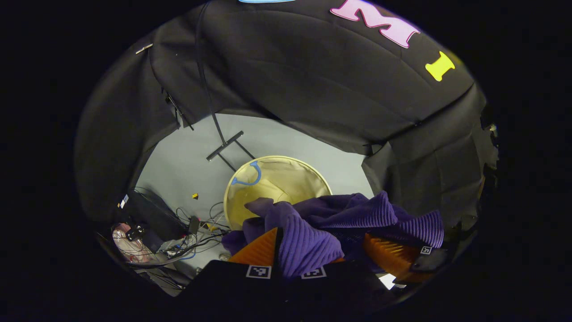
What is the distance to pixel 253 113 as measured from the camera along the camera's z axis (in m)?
0.975

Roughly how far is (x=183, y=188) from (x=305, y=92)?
1047 mm

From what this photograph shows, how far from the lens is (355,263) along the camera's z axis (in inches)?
2.70

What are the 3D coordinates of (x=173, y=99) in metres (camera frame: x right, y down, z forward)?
(-0.790, -0.499, 0.671)

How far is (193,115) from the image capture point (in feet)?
2.894

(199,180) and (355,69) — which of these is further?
(199,180)

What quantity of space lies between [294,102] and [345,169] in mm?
691

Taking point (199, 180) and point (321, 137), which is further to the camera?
point (321, 137)

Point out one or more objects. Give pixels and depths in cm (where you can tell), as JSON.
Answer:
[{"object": "round laundry hamper", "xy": [286, 176]}, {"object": "pale grey floor", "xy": [187, 165], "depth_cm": 84.9}]

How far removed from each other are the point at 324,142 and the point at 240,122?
66.6 centimetres

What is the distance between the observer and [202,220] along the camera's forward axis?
76.3 cm

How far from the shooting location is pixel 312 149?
1.040 metres

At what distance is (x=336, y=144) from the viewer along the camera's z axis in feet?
3.522

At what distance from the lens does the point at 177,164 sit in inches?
32.76

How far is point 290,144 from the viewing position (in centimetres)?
101.4

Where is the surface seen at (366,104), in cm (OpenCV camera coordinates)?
(46.3, -38.0, 66.3)

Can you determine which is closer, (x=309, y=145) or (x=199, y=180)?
(x=199, y=180)

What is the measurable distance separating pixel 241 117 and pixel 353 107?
0.791 m
